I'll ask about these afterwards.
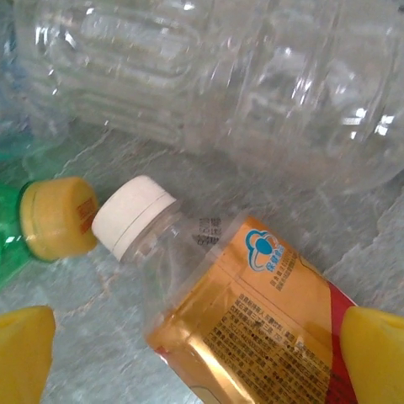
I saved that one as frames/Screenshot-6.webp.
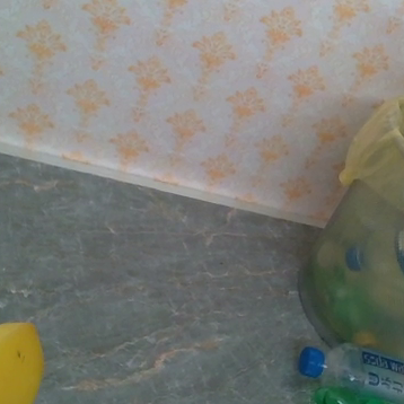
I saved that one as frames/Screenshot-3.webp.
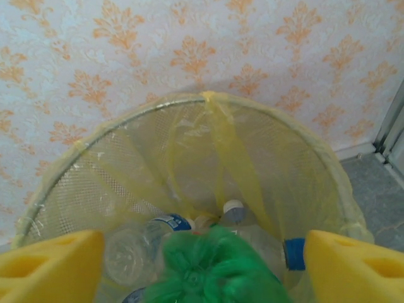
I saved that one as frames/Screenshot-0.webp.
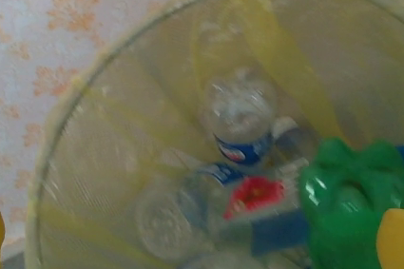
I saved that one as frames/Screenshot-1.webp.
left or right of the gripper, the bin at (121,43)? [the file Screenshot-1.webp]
left

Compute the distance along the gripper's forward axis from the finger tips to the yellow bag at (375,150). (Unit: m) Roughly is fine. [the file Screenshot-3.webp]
0.39

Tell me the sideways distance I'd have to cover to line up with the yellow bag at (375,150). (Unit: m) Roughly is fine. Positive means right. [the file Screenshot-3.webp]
+0.13

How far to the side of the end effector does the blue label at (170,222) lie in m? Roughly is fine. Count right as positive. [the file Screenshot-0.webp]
-0.05

